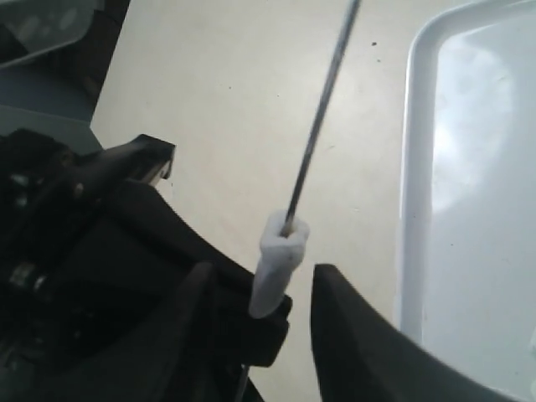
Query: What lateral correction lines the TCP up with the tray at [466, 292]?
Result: My estimate is 129 millimetres to the right.
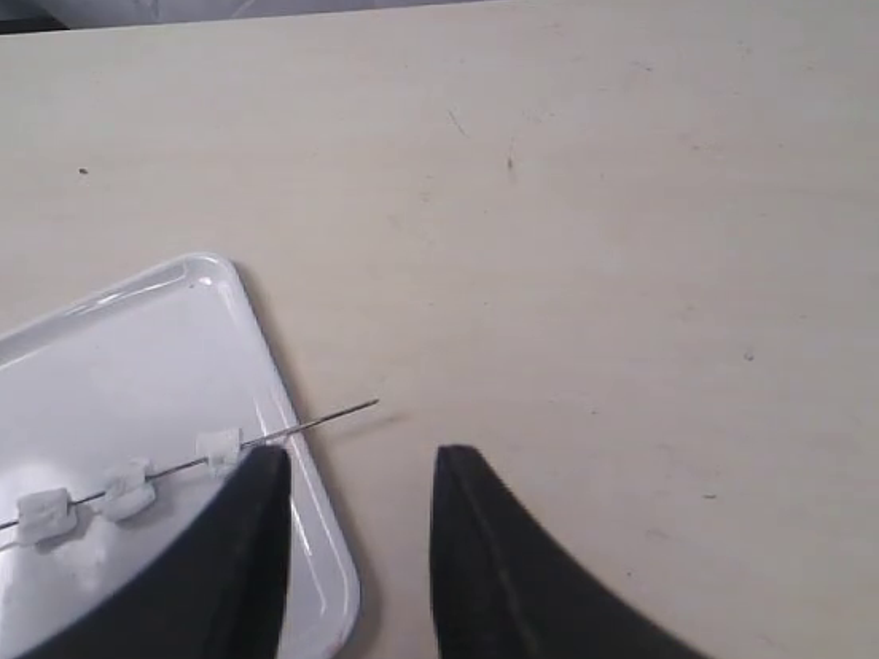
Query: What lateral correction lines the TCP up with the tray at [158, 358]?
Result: My estimate is 119 millimetres to the left.
